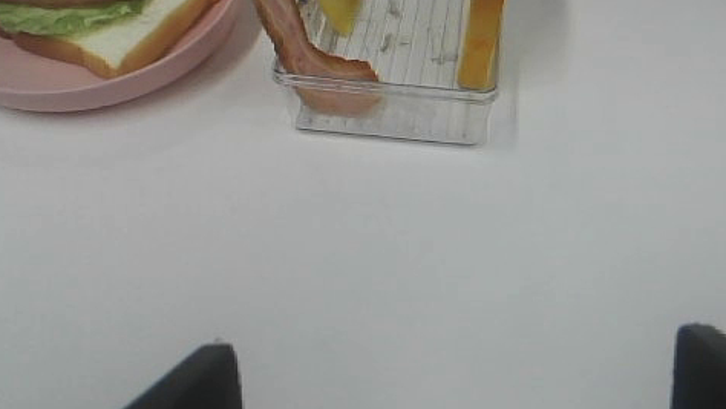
1. If the gripper moves 270 millimetres in the direction it points, is it still short of the bread located at (124, 46), or not?
yes
2. Could you work out how far sideways the hand must move to line up with the bread located at (124, 46), in millimetres?
193 millimetres to the left
